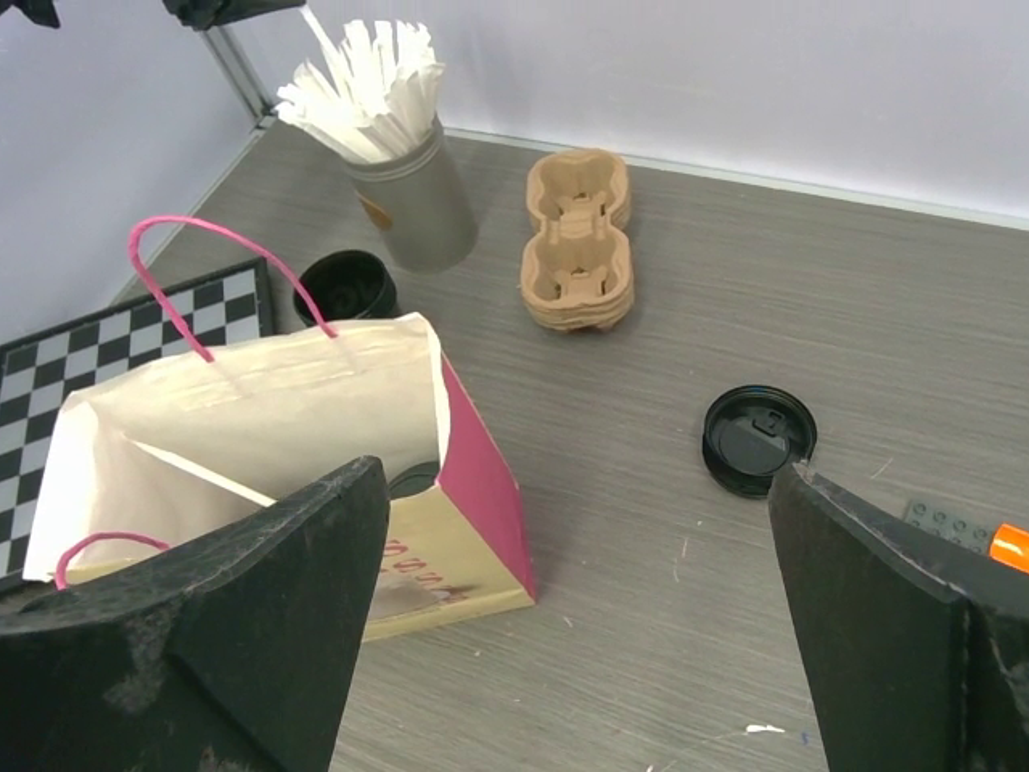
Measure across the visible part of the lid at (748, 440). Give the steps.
Physical span ≈ 9.9 cm
Endpoints: (711, 474), (796, 398)
Span in pixels = √((796 − 711)² + (474 − 398)²) = 114 px
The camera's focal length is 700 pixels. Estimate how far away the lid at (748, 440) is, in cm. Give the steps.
Distance = focal length × physical span / span in pixels = 700 × 9.9 / 114 = 60.8 cm
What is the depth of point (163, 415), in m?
0.426
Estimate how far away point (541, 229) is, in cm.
71.2
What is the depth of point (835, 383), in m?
0.651
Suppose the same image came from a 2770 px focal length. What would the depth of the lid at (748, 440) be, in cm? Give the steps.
Distance = focal length × physical span / span in pixels = 2770 × 9.9 / 114 = 240.6 cm
